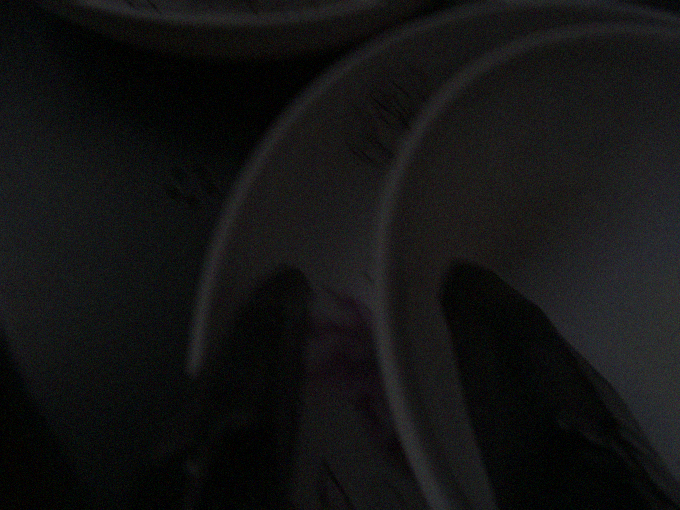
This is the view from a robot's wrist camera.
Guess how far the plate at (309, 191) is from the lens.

~5.1 inches

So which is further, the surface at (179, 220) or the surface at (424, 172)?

The surface at (179, 220)

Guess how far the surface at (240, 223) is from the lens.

~4.3 inches

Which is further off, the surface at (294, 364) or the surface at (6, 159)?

The surface at (6, 159)

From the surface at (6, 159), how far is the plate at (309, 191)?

~4.1 inches

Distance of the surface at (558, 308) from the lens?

~4.8 inches

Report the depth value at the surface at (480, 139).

~4.4 inches

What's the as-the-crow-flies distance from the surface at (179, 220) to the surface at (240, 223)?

~1.4 inches

